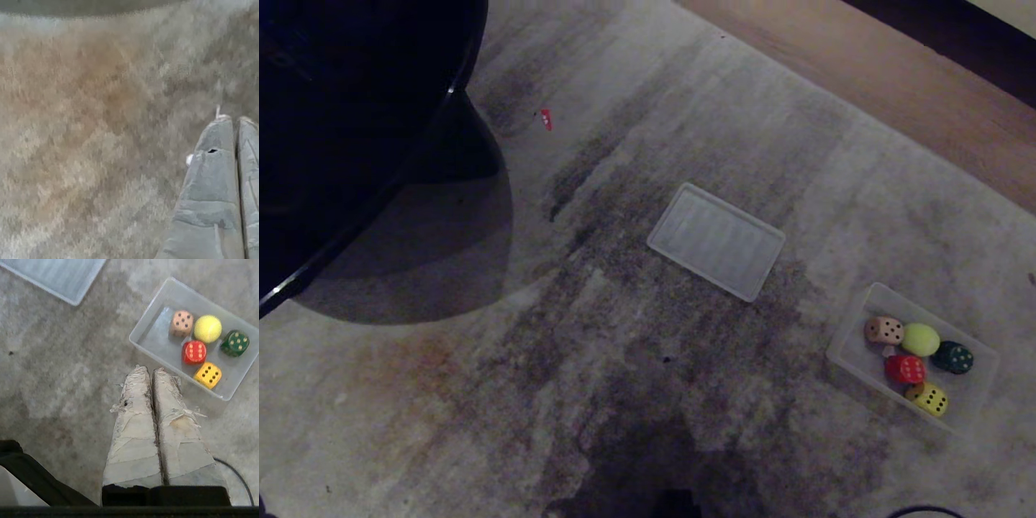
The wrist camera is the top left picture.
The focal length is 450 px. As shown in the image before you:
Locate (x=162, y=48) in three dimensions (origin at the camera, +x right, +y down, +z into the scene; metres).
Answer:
(0.047, -0.111, 0.621)

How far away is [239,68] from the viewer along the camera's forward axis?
60.0 centimetres

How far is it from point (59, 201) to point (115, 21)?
0.855ft

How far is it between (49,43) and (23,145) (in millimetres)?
148

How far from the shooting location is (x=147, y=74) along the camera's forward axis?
2.029 ft

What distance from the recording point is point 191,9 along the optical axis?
2.046ft

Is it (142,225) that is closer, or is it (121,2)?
(142,225)

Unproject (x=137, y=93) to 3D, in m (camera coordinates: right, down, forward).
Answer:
(0.013, -0.047, 0.616)

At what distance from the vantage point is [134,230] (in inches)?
23.14

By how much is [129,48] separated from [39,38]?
0.128 m

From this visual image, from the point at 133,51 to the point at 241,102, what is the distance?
16.5cm

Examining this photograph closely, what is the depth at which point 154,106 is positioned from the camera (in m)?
0.610

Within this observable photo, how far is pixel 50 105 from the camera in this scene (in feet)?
2.075

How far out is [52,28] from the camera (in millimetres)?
650

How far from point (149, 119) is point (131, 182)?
89mm

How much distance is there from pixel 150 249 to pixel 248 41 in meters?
0.314

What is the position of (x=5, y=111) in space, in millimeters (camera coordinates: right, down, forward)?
(-168, -23, 641)

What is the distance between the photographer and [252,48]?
60.1 centimetres

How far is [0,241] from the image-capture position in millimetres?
614
